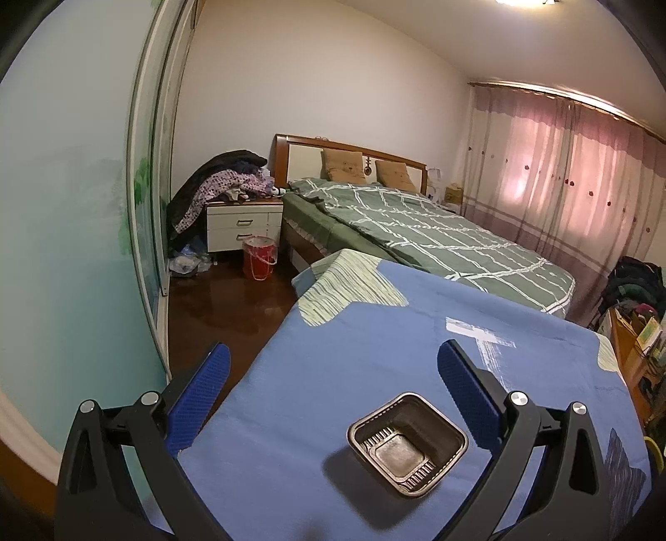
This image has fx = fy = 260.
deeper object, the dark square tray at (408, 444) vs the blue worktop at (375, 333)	blue worktop
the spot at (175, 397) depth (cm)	6
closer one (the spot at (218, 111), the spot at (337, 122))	spot at (218, 111)
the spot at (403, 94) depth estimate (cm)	226
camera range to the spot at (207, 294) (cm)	156
